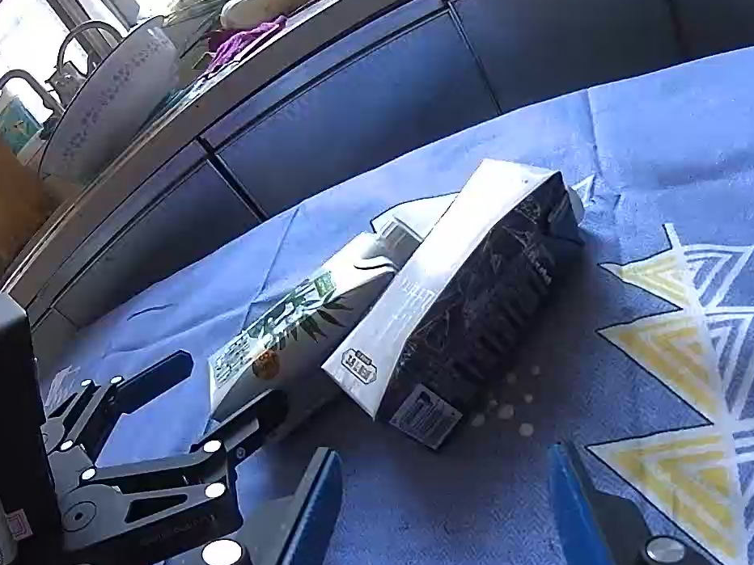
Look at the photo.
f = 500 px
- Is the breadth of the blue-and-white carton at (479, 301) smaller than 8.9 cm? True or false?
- true
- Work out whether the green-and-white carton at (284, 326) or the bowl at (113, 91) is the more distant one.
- My answer is the bowl.
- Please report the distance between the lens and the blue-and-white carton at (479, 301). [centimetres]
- Close to 18.9 cm.
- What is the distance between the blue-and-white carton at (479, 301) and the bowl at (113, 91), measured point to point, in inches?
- The distance is about 28.8 in.
